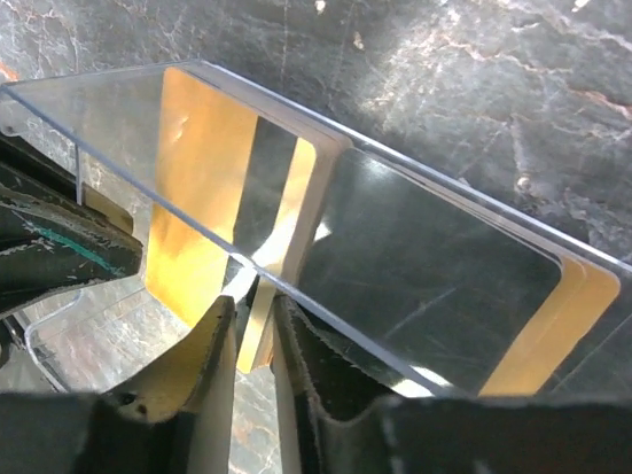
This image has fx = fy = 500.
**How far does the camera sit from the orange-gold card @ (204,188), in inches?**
Roughly 5.0 inches

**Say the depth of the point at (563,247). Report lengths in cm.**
Roughly 11.2 centimeters

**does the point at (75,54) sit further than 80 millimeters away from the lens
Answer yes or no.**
Yes

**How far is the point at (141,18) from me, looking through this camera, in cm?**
Roughly 15.6 centimeters

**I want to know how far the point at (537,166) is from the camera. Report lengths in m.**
Roughly 0.109 meters

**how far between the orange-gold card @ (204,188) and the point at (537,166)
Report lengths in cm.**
Roughly 7.6 centimeters

